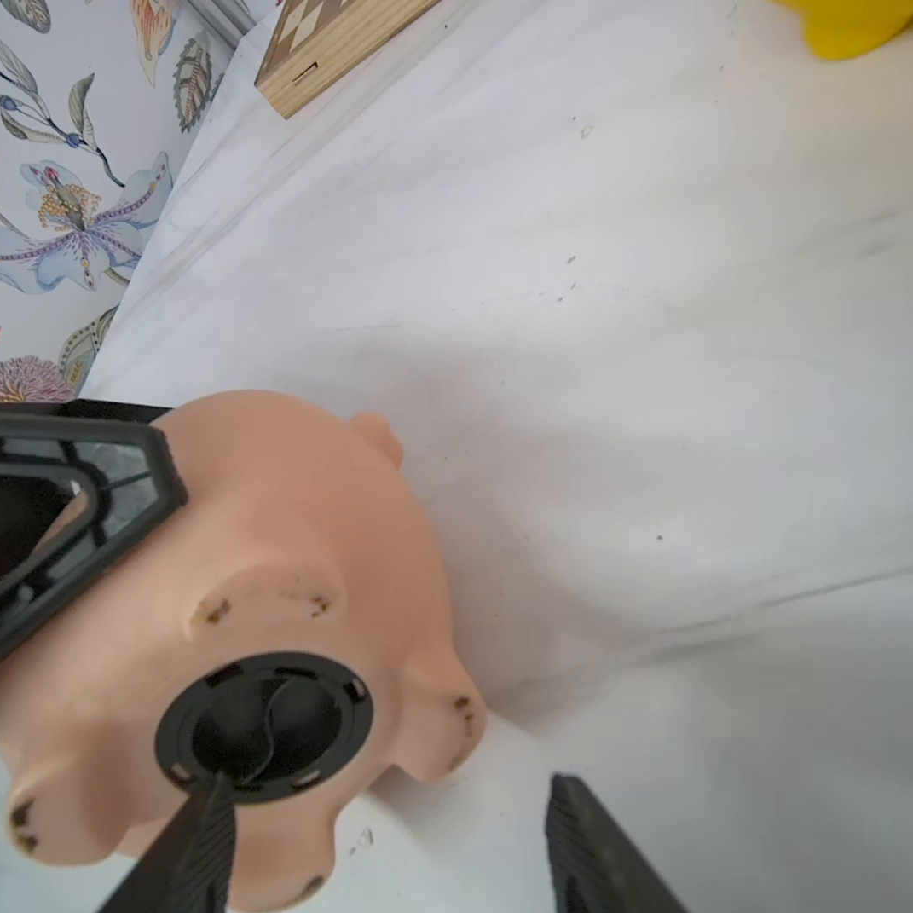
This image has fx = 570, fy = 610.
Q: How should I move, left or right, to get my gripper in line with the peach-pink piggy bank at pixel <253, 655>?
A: left
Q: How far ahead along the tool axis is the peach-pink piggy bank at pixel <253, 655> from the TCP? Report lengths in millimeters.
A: 18
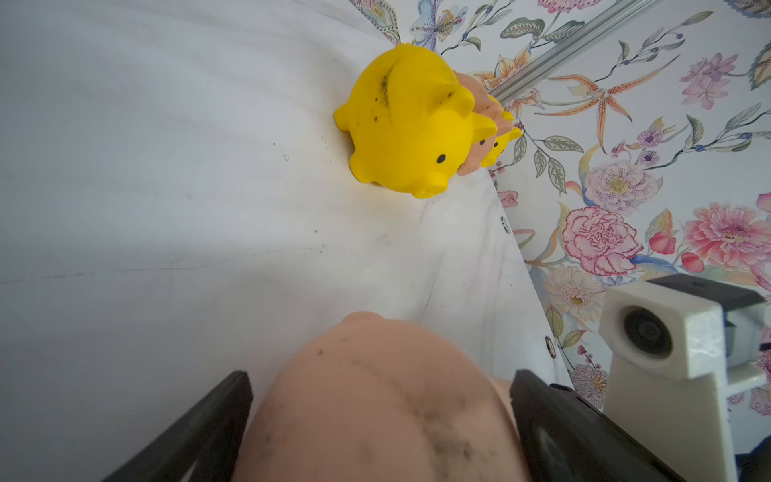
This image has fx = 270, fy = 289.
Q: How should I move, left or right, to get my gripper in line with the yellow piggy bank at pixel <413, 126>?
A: right
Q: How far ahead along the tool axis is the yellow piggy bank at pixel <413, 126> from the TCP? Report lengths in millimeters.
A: 140
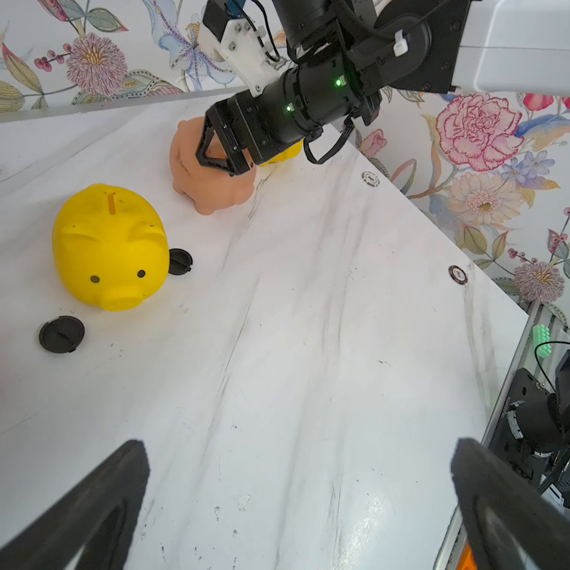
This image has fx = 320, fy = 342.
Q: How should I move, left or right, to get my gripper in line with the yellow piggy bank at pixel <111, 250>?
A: left
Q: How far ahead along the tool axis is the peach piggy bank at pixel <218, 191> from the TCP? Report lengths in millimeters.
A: 353
